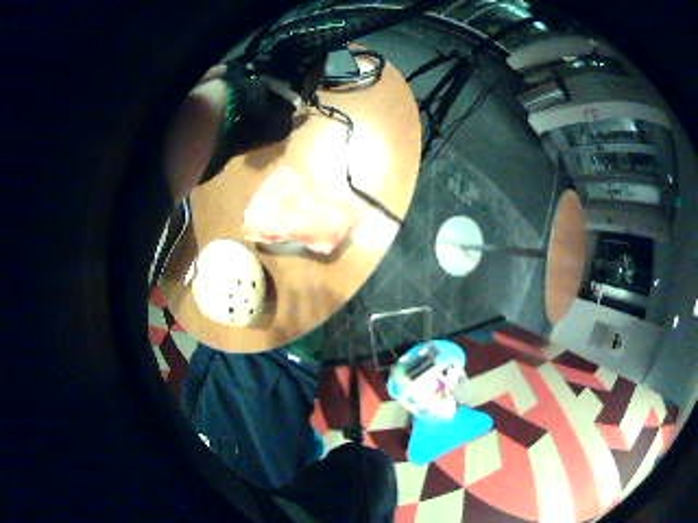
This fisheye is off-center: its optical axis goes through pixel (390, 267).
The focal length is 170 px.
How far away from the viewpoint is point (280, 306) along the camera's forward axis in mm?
250

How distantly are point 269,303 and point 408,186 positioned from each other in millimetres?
330

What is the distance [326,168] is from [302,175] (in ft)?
0.140

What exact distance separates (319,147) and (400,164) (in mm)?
150

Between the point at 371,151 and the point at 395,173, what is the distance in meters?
0.060

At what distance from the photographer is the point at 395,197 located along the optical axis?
0.919 feet

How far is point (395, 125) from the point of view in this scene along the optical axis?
261mm

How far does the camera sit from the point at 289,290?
252 mm

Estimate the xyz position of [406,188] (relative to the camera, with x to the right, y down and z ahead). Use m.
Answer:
(0.030, -0.144, 0.283)

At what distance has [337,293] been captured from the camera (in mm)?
270

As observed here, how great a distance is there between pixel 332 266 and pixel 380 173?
18.4 cm

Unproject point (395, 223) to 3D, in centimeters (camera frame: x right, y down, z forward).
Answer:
(0.9, -7.7, 28.3)

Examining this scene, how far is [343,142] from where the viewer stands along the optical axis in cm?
24.1

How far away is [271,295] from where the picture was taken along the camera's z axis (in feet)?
0.809

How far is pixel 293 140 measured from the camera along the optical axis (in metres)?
0.219

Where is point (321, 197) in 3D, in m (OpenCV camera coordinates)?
(-0.114, -0.117, 0.248)

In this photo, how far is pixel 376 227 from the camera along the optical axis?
27.8 centimetres

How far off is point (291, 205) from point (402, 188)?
0.194 m
